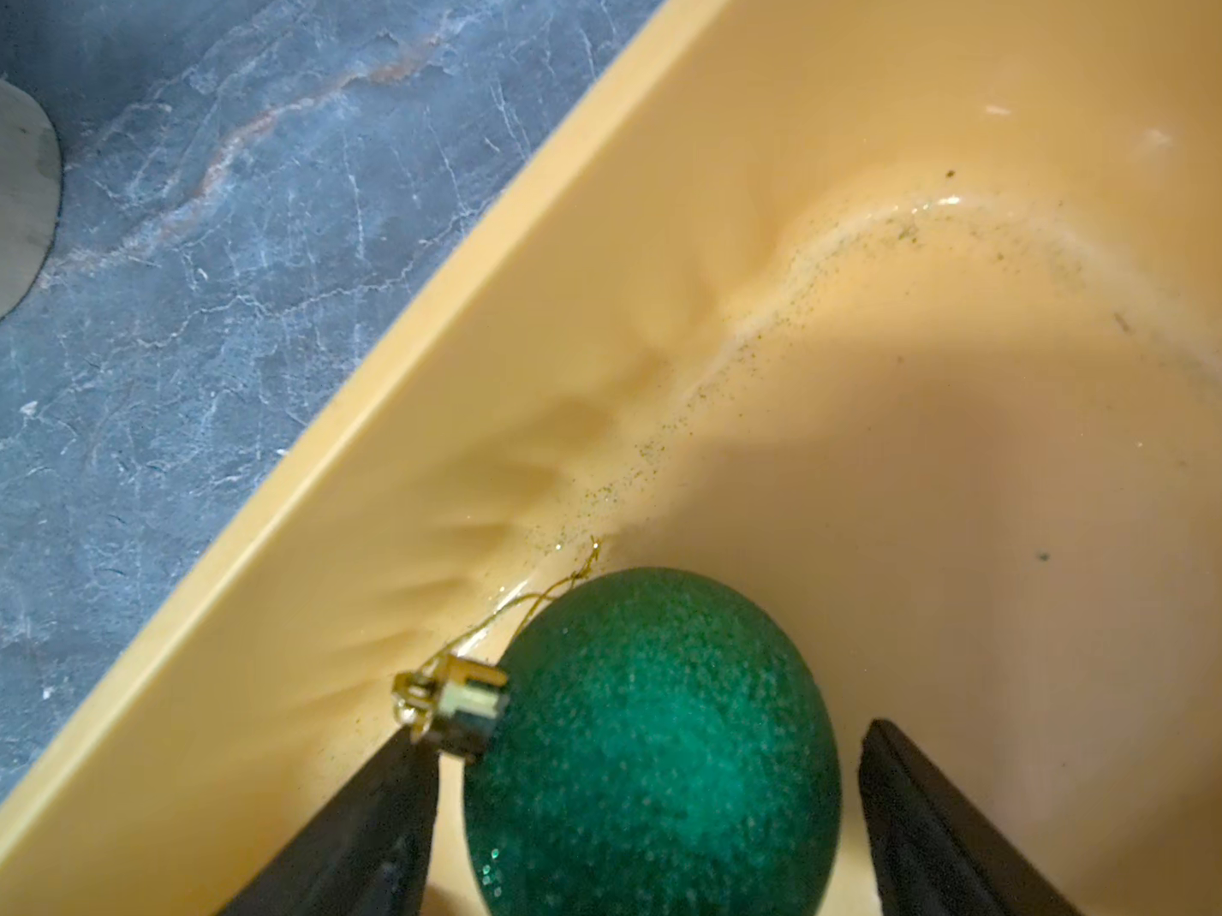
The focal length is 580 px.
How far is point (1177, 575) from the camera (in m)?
0.104
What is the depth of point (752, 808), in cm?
7.3
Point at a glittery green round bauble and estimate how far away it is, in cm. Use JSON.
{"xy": [656, 780], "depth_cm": 7.2}
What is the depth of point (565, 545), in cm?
13.1
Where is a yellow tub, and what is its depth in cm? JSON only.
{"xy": [964, 309], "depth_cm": 11.5}
